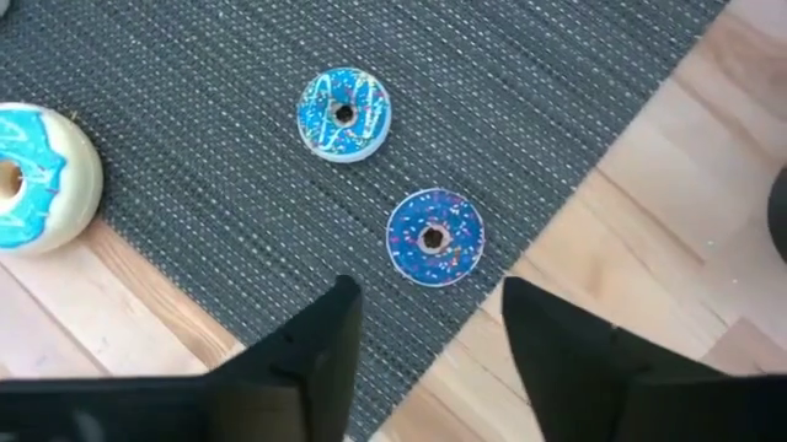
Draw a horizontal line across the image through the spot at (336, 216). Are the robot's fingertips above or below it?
below

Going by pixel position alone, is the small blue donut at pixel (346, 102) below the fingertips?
no

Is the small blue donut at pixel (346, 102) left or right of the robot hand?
left

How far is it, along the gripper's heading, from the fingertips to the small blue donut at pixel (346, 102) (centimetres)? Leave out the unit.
11

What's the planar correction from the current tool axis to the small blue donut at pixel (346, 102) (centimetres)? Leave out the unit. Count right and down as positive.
-4, -4

